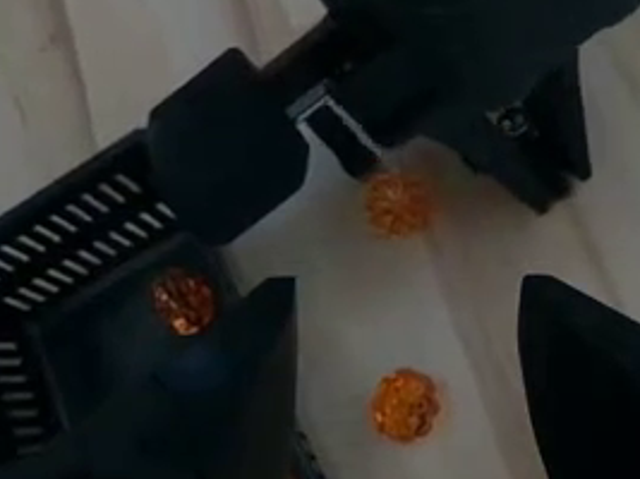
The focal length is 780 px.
Taking the spot at (494, 343) as the reference, how far behind it is the spot at (51, 56) in depth? Tell me briefly.
Around 84 millimetres, I think.
For this image, determine the depth of the spot at (547, 427). Tell me briefly.
About 96 millimetres.
Which of the two, the spot at (10, 192) or the spot at (435, 293), is further from the camera? Answer in a sentence.
The spot at (10, 192) is the farther one.
Can you estimate how far the spot at (494, 343) is from the spot at (37, 82)? Tell me briefly.
About 225 millimetres apart.
What's the camera depth reading for the spot at (408, 453)? Tell me briefly.
Roughly 258 millimetres from the viewpoint.
How far back from the lens is the spot at (37, 82)? Answer in a sentence.
I'd estimate 340 millimetres.
Work out how far the spot at (51, 56) is from the spot at (10, 192). Tell me briefly.
Roughly 64 millimetres in a straight line.
